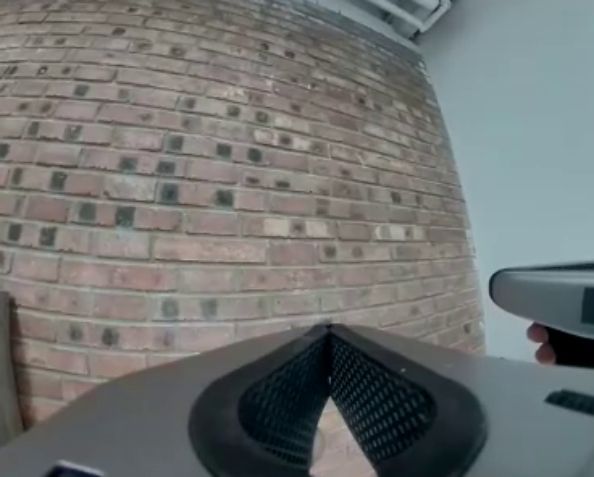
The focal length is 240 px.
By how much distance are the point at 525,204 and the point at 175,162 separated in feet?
3.659

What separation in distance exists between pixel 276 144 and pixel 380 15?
4.039ft

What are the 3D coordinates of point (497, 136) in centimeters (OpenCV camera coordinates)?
(80.9, -39.9, 73.7)

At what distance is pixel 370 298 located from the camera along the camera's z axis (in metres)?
0.618

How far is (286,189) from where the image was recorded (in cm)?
58.6

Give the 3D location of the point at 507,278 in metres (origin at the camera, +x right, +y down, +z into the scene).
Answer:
(0.123, 0.028, 0.114)

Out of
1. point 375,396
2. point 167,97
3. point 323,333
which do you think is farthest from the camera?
point 167,97

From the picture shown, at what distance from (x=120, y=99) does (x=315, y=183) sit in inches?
20.91

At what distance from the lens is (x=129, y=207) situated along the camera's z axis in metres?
0.453

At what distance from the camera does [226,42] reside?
59.9 cm

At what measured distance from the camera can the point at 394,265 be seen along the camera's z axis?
66.8 centimetres

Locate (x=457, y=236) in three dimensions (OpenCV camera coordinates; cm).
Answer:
(60.5, 0.6, 80.9)

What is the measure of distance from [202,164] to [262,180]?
14.2 cm

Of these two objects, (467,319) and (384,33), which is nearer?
(467,319)

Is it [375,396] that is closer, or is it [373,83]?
[375,396]

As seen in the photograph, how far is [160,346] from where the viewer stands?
43.3 cm

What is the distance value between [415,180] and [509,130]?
0.477 metres

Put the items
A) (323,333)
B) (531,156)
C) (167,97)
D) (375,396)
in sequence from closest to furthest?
(375,396) → (323,333) → (167,97) → (531,156)

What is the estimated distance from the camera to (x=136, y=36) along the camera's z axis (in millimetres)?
495

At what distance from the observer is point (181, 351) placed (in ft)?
1.459

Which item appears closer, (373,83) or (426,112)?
(373,83)

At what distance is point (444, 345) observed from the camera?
686mm

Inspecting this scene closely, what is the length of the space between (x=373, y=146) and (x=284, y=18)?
0.609 m
